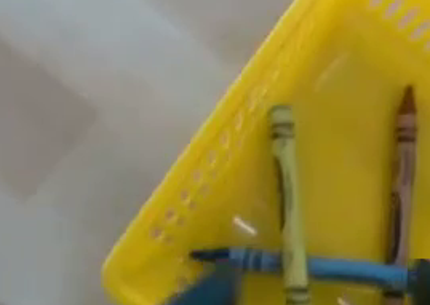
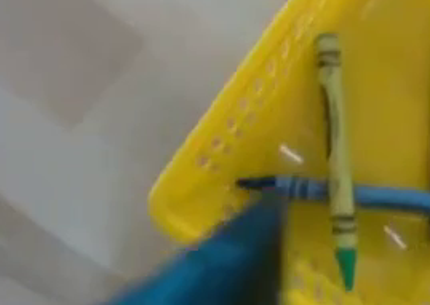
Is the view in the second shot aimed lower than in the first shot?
yes
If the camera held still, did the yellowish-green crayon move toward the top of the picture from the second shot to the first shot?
no
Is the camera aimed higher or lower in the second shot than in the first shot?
lower
